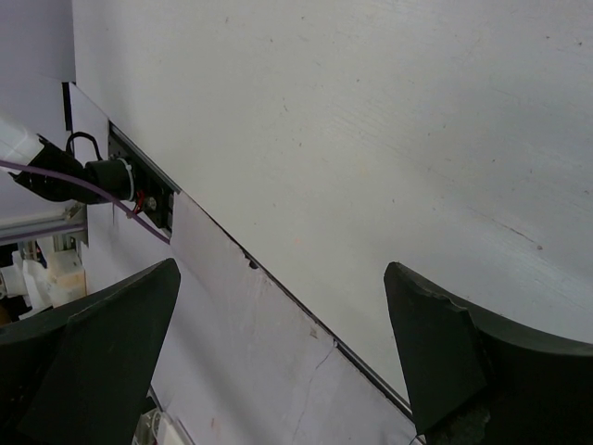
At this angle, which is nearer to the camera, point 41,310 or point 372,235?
point 372,235

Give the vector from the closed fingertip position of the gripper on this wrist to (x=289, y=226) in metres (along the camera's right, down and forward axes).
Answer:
(0.000, -0.018, 0.181)

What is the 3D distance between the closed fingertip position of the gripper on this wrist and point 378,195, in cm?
13.1

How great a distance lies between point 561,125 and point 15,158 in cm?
52.2

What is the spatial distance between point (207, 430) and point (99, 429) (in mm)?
561

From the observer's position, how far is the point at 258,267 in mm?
383

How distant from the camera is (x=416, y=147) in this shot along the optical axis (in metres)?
0.229

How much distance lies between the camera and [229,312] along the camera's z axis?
1.443 feet

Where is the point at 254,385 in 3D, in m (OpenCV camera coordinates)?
(-0.051, 0.189, 0.435)

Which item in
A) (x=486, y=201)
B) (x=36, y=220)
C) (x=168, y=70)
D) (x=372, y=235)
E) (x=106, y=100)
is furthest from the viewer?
(x=36, y=220)

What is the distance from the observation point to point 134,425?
112 millimetres

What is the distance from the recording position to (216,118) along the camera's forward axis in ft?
1.240

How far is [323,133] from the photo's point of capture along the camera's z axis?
0.918 feet

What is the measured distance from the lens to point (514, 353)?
66 millimetres

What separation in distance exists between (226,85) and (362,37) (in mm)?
161

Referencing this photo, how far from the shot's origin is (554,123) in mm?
176

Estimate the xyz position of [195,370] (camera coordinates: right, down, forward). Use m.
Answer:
(-0.155, 0.218, 0.554)

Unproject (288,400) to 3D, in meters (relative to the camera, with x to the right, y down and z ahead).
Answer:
(-0.009, 0.185, 0.388)

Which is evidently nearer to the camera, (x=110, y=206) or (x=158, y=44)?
(x=158, y=44)

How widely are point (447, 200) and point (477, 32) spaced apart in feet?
0.304

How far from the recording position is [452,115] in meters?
0.210

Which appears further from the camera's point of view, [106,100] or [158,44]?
[106,100]

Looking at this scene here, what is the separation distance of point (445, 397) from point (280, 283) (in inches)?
10.89

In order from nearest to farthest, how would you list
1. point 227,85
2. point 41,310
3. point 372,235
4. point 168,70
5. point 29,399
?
point 29,399 < point 372,235 < point 227,85 < point 168,70 < point 41,310

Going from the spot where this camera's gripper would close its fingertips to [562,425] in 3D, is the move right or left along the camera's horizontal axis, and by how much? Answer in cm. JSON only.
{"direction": "right", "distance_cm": 5.0}

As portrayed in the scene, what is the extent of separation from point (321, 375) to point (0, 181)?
0.741m

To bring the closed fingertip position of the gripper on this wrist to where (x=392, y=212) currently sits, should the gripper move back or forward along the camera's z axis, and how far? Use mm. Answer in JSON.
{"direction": "forward", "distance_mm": 101}
